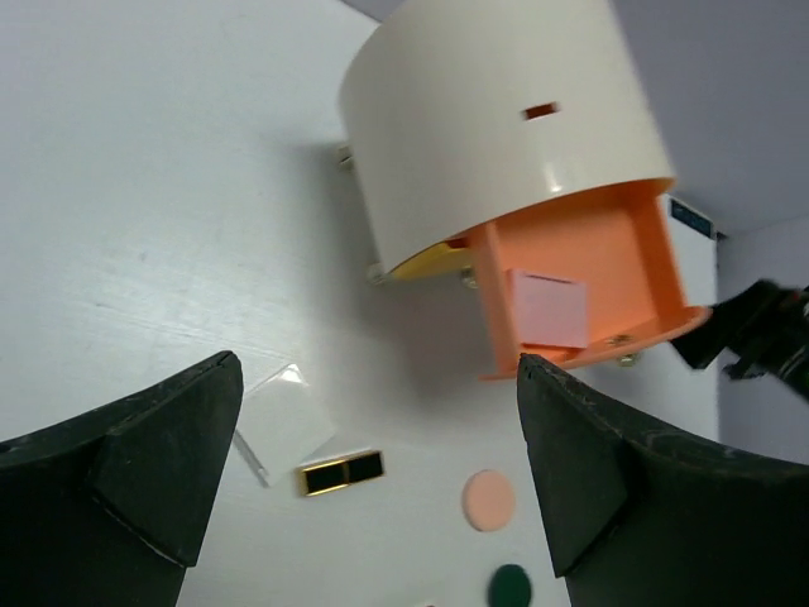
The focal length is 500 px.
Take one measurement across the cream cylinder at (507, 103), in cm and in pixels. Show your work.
Actual size: about 21.8 cm
Edges: (352, 149), (633, 66)
Apparent size = sqrt((633 - 352)^2 + (149 - 66)^2) = 293 px
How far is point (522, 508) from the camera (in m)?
0.53
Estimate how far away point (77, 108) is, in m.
0.41
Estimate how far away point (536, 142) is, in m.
0.30
